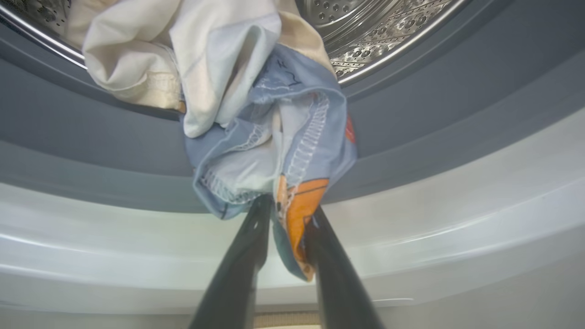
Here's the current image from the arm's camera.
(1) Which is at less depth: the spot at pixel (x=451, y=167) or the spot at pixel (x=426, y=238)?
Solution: spot at pixel (x=451, y=167)
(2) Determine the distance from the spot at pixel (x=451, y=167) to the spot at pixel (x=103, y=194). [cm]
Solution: 13.8
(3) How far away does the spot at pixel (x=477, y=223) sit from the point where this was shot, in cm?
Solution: 11.7
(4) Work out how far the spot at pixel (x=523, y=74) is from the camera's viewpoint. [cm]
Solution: 6.5
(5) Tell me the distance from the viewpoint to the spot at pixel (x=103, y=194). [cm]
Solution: 8.7
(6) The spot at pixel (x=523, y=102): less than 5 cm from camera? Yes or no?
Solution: no
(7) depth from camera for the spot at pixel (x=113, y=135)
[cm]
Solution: 9.5
